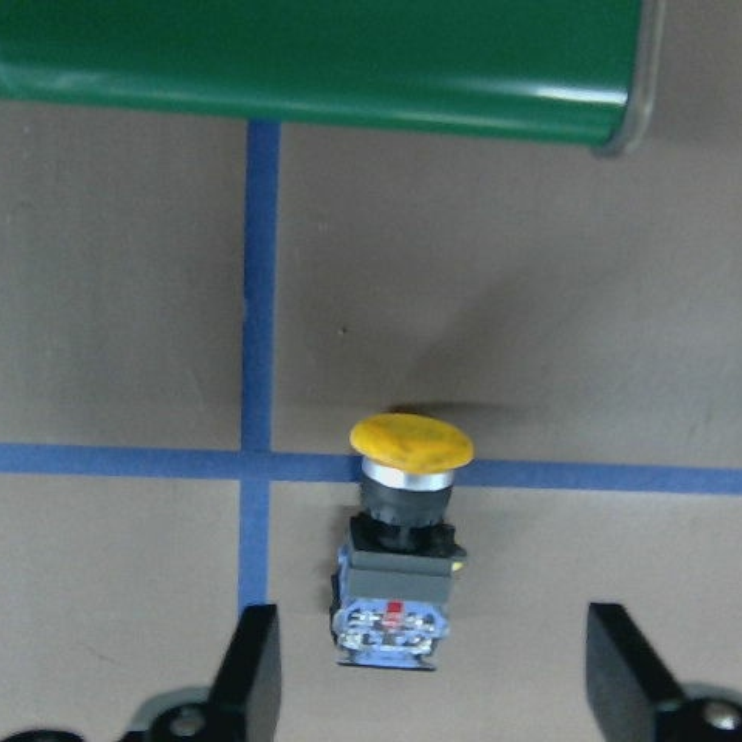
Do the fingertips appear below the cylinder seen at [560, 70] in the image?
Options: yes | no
yes
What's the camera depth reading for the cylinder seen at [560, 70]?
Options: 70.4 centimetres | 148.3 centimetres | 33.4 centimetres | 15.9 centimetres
15.9 centimetres
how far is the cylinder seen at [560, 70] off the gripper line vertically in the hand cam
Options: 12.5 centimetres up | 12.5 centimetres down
12.5 centimetres up
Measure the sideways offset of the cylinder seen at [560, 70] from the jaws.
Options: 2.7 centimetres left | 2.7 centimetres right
2.7 centimetres right
